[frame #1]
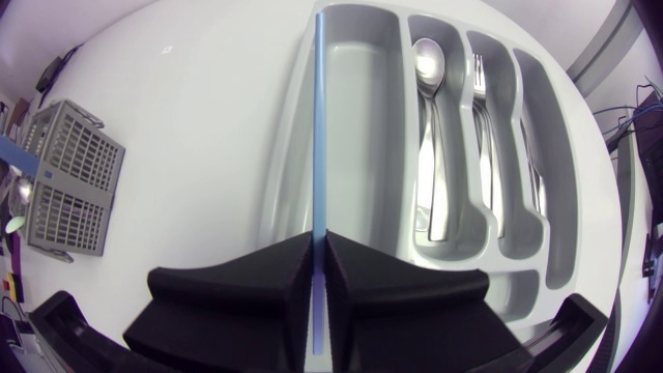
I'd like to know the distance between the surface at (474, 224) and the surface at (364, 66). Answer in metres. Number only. 0.184
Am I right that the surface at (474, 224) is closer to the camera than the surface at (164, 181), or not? Yes
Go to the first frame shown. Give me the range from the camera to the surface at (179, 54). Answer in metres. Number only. 0.267
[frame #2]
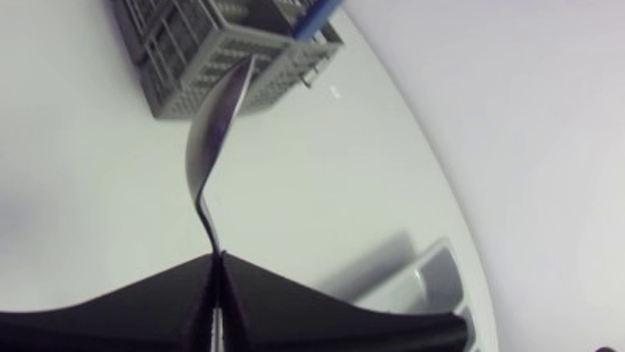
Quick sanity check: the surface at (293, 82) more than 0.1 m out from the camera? Yes
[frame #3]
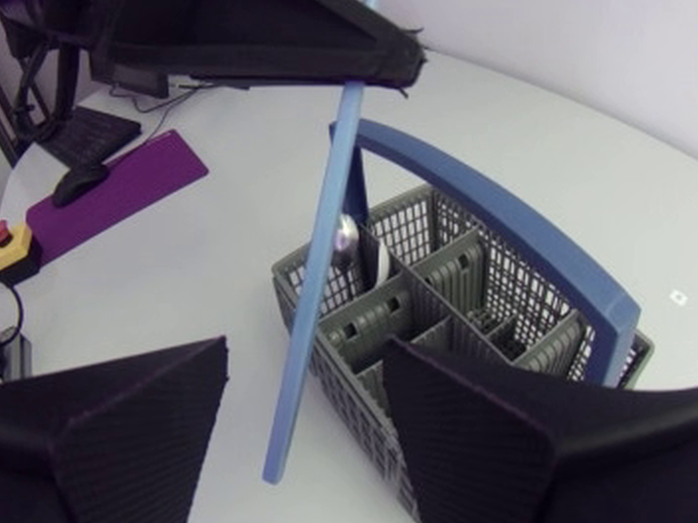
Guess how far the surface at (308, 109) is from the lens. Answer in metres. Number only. 0.771
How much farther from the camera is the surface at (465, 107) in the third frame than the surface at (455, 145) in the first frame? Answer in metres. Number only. 0.498
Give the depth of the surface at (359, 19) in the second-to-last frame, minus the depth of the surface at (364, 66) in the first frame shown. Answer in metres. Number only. 0.536
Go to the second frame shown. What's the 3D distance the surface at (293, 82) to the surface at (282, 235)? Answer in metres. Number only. 0.145
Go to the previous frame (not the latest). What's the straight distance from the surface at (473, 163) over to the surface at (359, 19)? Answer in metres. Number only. 0.401
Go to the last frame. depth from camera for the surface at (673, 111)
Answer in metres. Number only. 0.506
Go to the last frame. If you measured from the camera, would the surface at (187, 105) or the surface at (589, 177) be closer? surface at (589, 177)
